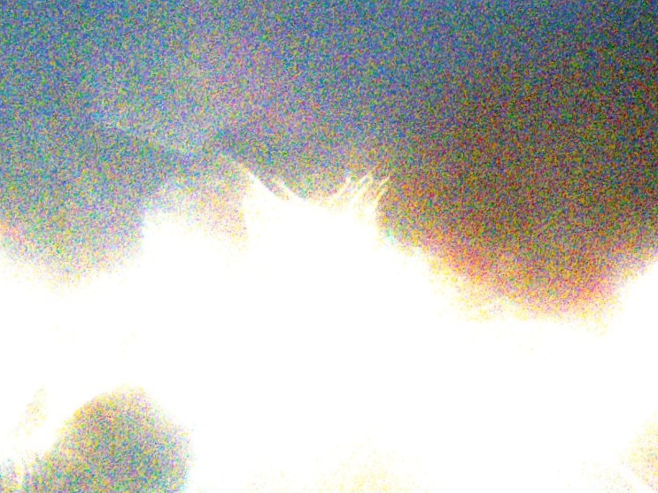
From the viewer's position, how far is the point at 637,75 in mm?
32365

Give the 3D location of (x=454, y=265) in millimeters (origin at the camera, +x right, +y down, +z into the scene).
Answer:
(1438, 204, 16263)

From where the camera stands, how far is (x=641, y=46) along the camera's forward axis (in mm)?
32241

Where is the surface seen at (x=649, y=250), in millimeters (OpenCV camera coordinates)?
(7347, 65, 32480)

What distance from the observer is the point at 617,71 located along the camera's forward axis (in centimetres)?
3244

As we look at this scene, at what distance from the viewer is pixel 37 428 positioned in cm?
2765

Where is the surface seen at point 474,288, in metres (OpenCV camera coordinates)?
(1.65, 0.46, 16.24)

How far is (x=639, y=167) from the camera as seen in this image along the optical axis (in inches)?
1274

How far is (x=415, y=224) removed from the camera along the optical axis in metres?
16.2

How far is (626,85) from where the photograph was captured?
32567 millimetres

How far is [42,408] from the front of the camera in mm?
33947

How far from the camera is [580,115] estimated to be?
32.7 metres
